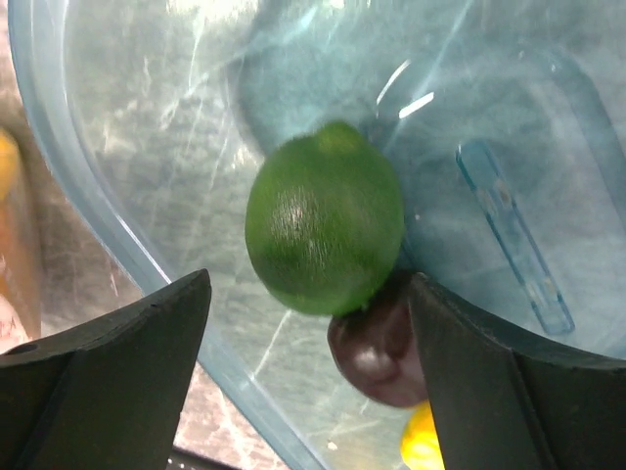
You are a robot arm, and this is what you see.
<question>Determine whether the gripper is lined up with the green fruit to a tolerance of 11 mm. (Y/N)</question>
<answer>N</answer>
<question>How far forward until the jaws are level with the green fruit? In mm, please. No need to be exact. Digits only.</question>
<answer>10</answer>
